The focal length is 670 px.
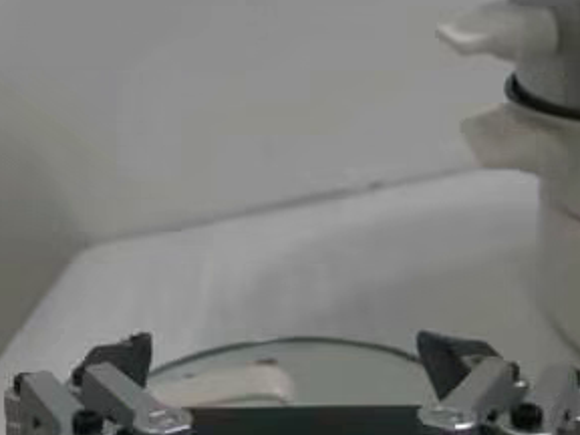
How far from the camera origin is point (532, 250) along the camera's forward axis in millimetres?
523

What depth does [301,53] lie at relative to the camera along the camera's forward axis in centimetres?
68.0

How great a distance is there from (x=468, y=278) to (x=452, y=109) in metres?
0.26

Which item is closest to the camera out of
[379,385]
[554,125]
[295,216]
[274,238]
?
[554,125]

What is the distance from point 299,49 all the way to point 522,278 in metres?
0.33

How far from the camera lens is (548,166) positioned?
0.33 m

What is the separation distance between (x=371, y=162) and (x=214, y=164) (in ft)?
0.56

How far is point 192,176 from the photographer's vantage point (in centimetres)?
72.2

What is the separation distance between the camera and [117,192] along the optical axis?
727 mm

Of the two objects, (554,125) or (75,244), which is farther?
(75,244)

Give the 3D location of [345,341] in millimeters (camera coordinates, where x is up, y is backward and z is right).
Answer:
(-82, -448, 36)

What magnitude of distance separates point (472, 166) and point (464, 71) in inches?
4.00

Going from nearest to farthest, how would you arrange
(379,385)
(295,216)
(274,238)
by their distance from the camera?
(379,385) → (274,238) → (295,216)

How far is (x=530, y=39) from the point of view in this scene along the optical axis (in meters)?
0.31

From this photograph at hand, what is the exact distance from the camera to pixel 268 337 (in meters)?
0.48

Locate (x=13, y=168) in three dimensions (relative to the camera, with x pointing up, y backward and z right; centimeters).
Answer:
(5.4, -71.3, -30.6)

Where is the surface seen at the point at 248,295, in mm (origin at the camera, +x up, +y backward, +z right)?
(-63, -549, -35)

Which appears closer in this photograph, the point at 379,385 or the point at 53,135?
the point at 379,385

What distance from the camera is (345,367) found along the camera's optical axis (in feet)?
1.38

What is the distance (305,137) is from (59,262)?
0.32 metres

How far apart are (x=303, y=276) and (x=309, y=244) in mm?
68

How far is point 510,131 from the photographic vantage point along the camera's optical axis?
1.143 feet

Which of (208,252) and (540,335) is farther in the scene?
(208,252)
